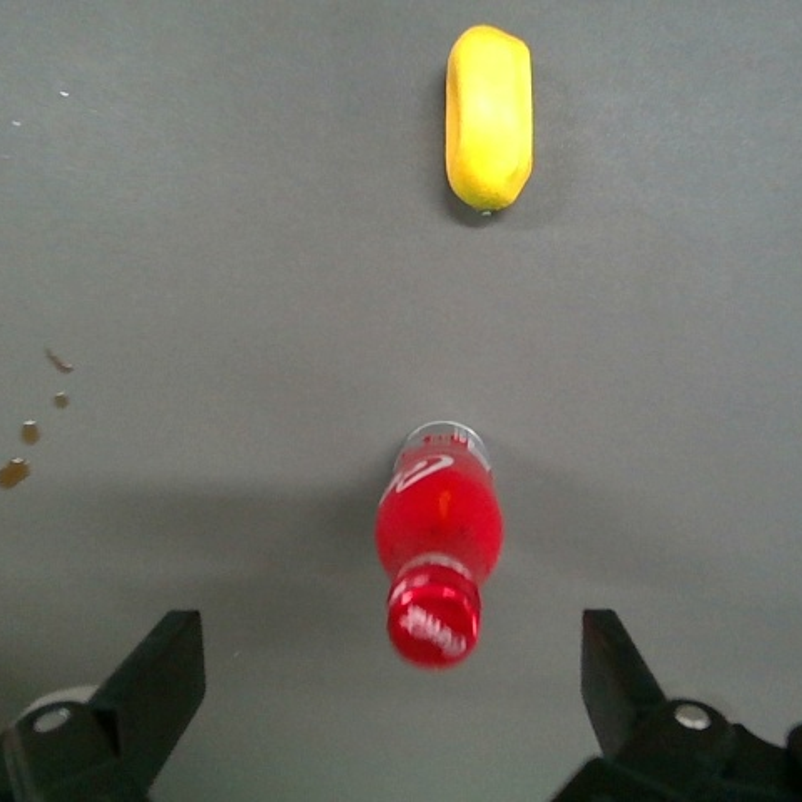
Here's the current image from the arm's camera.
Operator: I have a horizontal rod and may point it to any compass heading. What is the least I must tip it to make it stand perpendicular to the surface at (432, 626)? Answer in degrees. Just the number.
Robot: 81
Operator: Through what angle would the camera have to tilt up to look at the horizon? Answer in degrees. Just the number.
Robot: 81
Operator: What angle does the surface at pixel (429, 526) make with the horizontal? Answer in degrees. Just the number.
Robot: 75
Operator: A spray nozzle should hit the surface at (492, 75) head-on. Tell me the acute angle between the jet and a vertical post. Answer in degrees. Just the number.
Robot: 7
